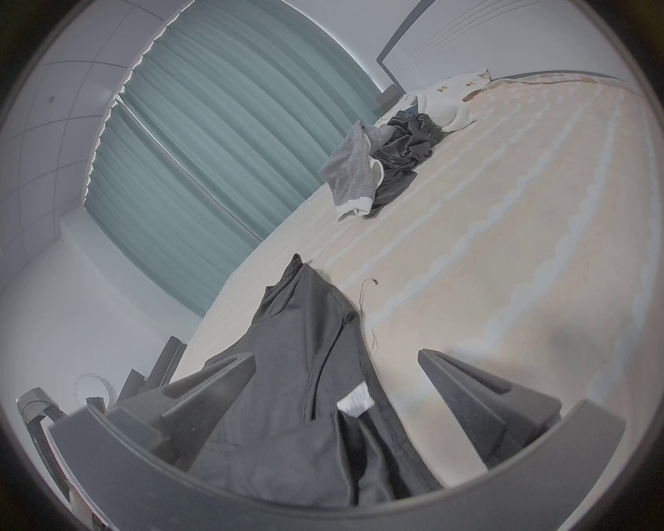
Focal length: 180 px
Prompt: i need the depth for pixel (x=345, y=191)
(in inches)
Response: Close to 15.4 in.

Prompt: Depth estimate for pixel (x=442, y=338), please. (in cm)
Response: 11.0 cm from the camera.

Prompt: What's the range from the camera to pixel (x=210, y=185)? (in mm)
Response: Depth: 1331 mm.

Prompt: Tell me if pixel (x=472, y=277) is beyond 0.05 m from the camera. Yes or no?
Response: Yes.

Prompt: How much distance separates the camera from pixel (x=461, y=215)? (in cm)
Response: Depth: 16.8 cm.

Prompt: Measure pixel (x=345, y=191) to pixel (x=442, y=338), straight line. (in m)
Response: ~0.362 m

